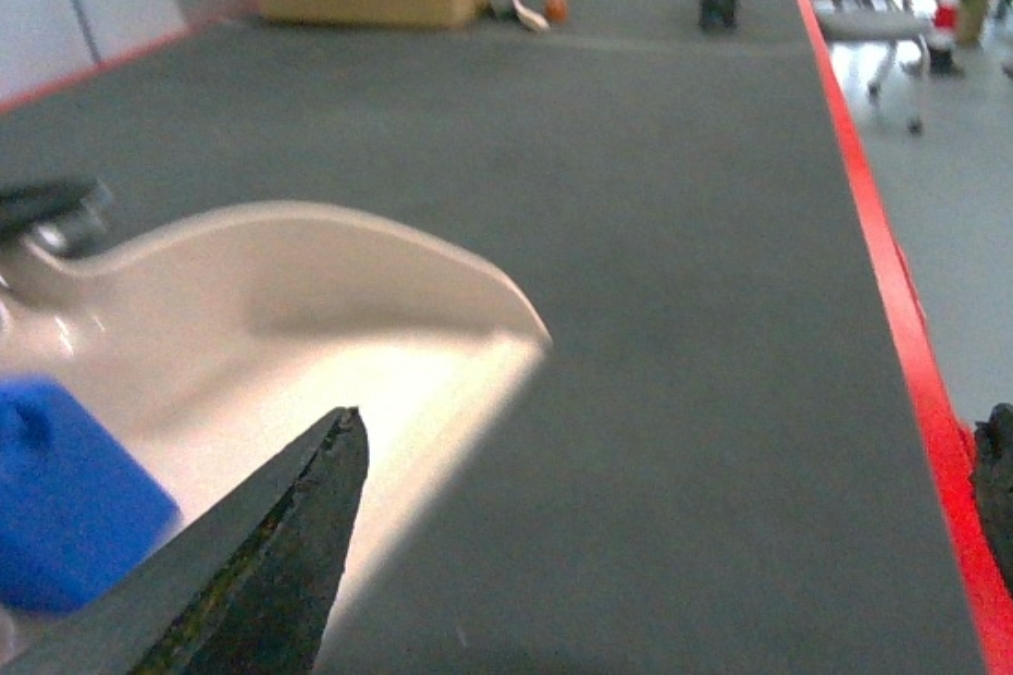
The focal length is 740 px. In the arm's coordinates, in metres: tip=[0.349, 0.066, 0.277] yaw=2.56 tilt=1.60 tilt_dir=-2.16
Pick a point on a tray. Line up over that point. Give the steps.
Tray: at (273, 291)
Where the gripper would land: below the image
Offset right in the image ≈ -0.161 m
Offset up in the image ≈ 0.212 m
Image right, in the arm's axes = (cos(yaw), sin(yaw)) = (cos(2.56), sin(2.56)) = (-0.836, 0.549)
Image up, in the arm's axes = (-sin(yaw), cos(yaw)) = (-0.549, -0.836)
Move = offset right × image right + offset up × image up = -0.161 × (-0.836, 0.549) + 0.212 × (-0.549, -0.836) = (0.018, -0.266) m
New position = tip + move = (0.349, 0.066) + (0.018, -0.266) = (0.367, -0.200) m
Length of the move = √(0.018² + (-0.266)²) = 0.267 m
Already lined up (within 0.02 m)? 0.267 ≥ 0.02, so no
